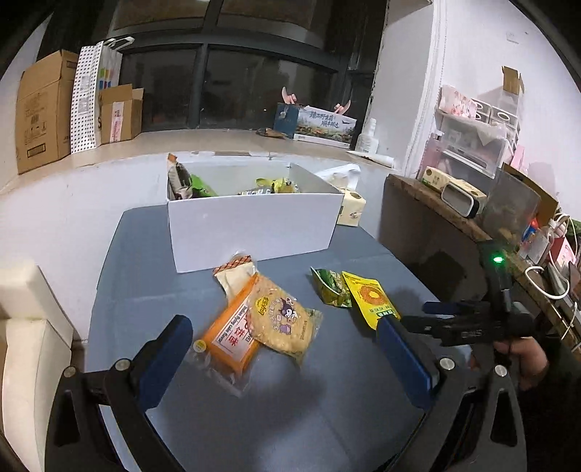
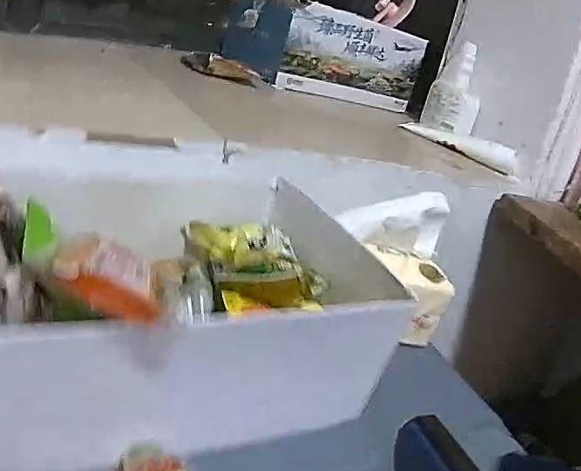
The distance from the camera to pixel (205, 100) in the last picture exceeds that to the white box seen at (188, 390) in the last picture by 38.1 cm.
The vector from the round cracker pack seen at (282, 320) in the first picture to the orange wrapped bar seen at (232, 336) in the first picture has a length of 5.8 cm.
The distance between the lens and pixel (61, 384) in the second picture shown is 24.8 cm.
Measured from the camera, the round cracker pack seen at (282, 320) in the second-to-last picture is 24.2 cm away.
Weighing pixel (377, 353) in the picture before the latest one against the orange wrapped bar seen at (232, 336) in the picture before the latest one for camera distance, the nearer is the orange wrapped bar seen at (232, 336) in the picture before the latest one.
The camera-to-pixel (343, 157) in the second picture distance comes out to 62.1 cm.
